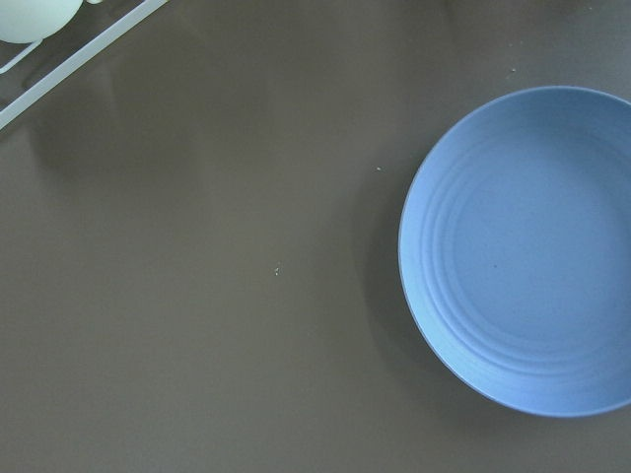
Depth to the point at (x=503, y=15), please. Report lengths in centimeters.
34.9 cm.
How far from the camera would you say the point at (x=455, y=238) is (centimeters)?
34.1 cm.
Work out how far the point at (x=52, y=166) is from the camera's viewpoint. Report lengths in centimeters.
34.6 cm.
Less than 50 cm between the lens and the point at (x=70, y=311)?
Yes.
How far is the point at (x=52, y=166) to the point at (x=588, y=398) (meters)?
0.428 m.
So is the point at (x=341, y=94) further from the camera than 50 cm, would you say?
No.
